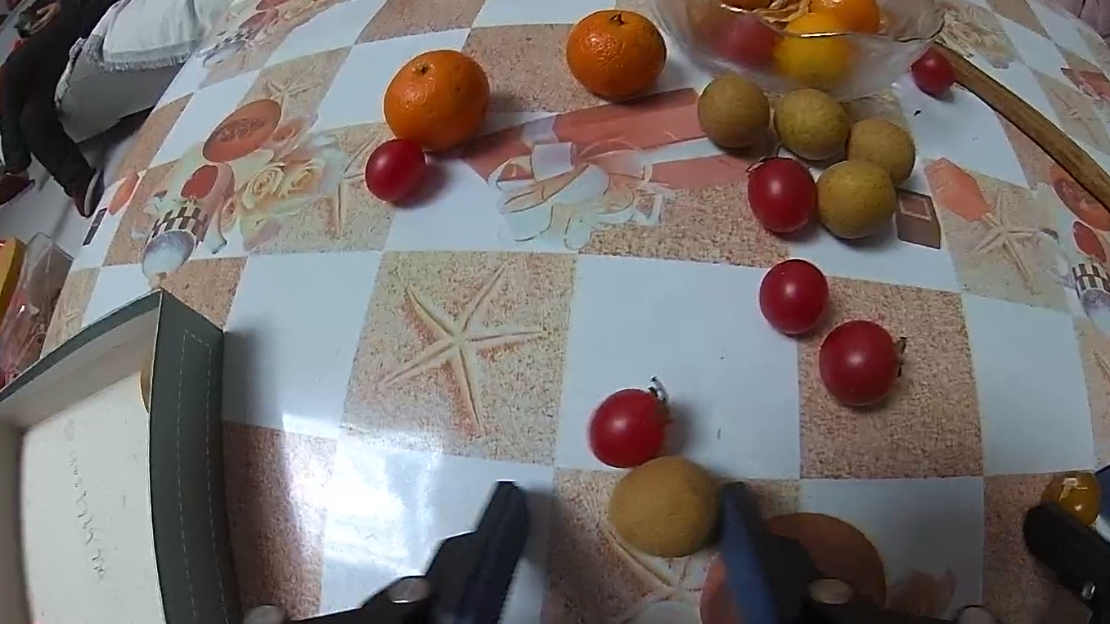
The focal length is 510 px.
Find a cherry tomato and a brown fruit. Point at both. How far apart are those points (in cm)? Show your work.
Cherry tomato: at (795, 290), depth ≈ 12.8 cm
Brown fruit: at (663, 505), depth ≈ 10.9 cm
Gap in the image plane ≈ 6.3 cm
Depth gap = 12.8 - 10.9 = 1.9 cm
Straight-line distance = √(gap in the image plane² + depth gap²) = √(6.3² + 1.9²) = 6.6 cm
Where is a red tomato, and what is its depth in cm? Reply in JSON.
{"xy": [859, 353], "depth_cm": 12.0}
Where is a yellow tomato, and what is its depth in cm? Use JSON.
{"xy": [813, 61], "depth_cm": 13.9}
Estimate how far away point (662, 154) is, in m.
0.164
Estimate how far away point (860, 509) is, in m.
0.125
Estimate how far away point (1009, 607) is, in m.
0.111
